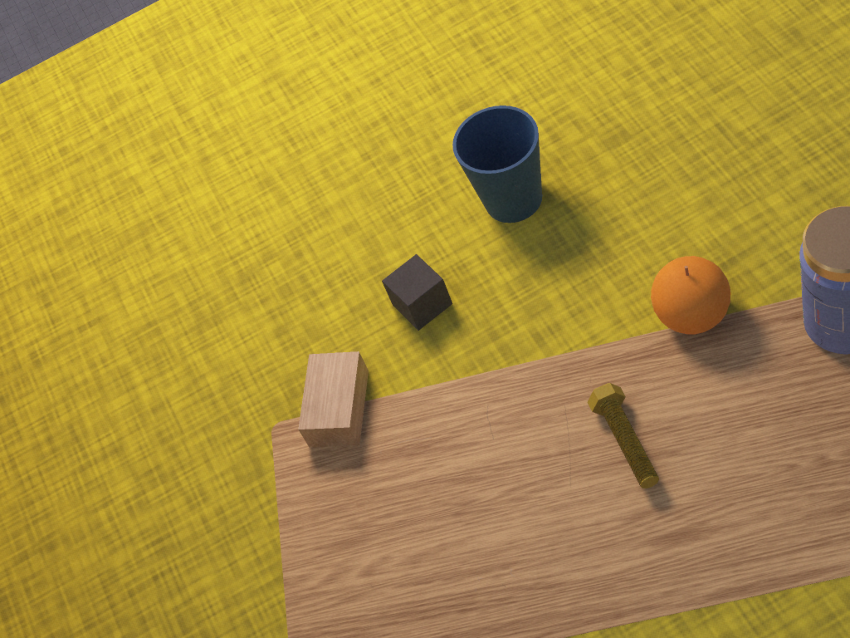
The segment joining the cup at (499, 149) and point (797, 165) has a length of 0.8 feet.
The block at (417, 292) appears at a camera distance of 4.2 feet.
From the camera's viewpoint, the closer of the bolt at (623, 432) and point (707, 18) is the bolt at (623, 432).
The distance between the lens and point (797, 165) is 4.3 feet.
